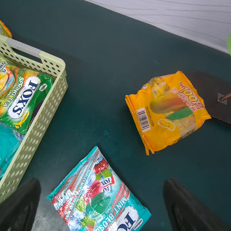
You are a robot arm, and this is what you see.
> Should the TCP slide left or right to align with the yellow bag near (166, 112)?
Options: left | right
right
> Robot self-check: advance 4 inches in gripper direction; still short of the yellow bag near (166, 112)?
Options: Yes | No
Yes
